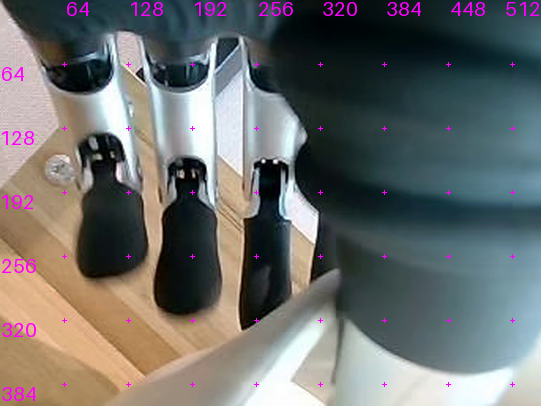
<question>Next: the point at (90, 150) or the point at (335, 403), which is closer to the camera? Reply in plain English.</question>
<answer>Out of the point at (90, 150) and the point at (335, 403), closest to the camera is the point at (335, 403).</answer>
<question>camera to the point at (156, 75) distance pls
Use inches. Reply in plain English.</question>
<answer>Along the camera's viewing axis, the point at (156, 75) is 4.8 inches out.</answer>
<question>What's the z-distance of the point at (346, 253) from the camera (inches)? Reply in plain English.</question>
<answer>The range from the camera to the point at (346, 253) is 2.4 inches.</answer>
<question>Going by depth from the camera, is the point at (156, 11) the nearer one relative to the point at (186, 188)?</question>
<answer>Yes</answer>
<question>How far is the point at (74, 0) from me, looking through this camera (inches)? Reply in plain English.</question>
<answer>By my estimate, the point at (74, 0) is 3.3 inches from the camera.</answer>
